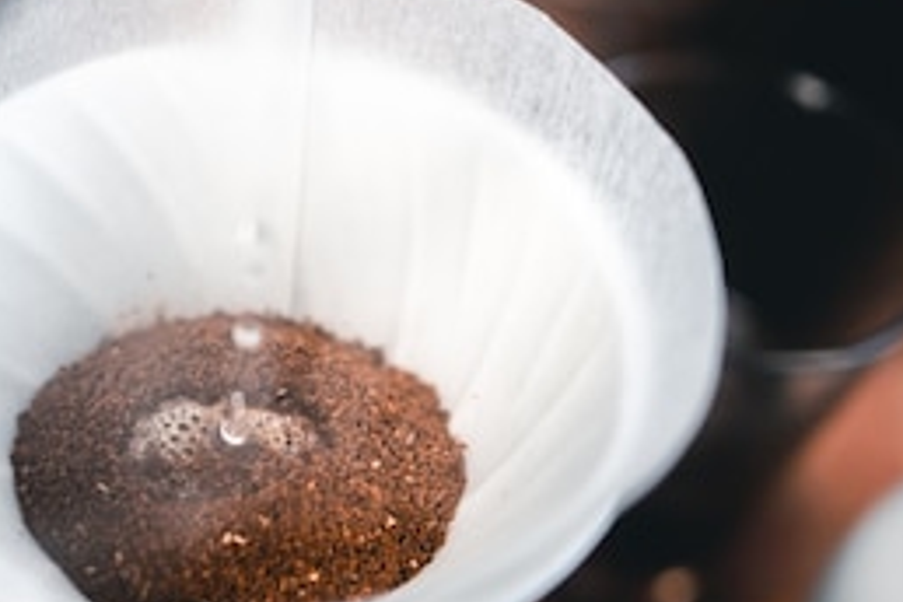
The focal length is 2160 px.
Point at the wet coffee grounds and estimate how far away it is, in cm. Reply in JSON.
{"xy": [236, 470], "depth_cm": 29.2}
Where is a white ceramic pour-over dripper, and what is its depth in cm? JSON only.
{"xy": [260, 215], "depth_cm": 30.3}
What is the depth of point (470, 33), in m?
0.283
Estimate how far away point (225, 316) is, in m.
0.304
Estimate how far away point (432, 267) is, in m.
0.297
